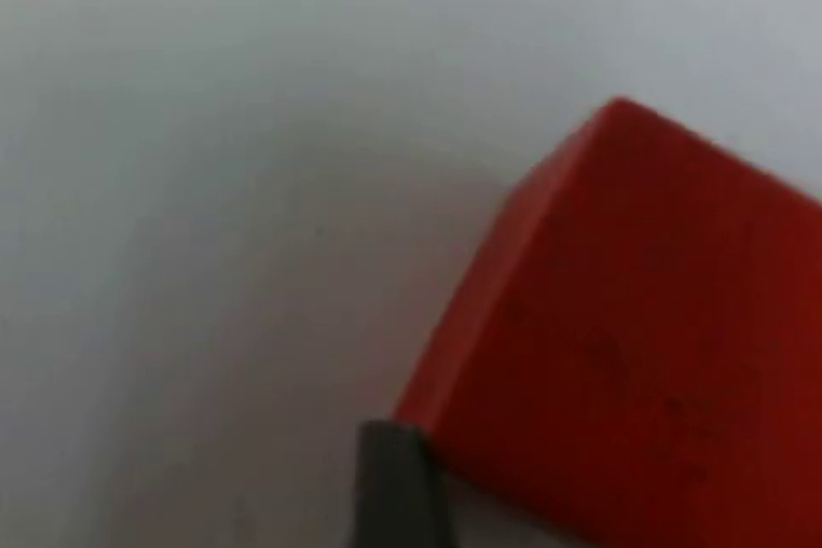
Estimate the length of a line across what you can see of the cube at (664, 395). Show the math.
True size: about 4.7 cm
Endpoints: (588, 541), (777, 179)
Size in the image = sqrt((777 - 588)^2 + (541 - 179)^2) = 408 px
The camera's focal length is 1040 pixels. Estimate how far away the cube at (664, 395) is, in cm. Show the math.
Depth = focal length * true size / size in the image = 1040 * 4.7 / 408 = 12.0 cm
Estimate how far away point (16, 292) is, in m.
0.167
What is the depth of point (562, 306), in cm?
11.7
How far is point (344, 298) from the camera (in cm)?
16.6
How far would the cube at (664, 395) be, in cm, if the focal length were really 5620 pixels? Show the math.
Depth = focal length * true size / size in the image = 5620 * 4.7 / 408 = 64.7 cm
